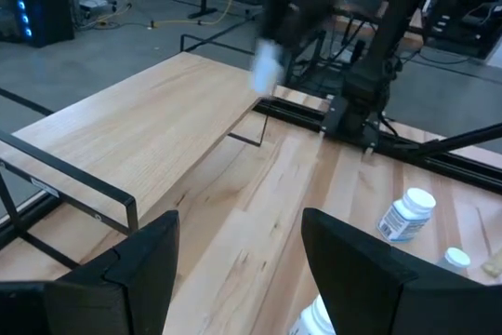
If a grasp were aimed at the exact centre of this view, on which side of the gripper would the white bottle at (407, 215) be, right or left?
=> right
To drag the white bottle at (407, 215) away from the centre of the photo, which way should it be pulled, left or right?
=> right
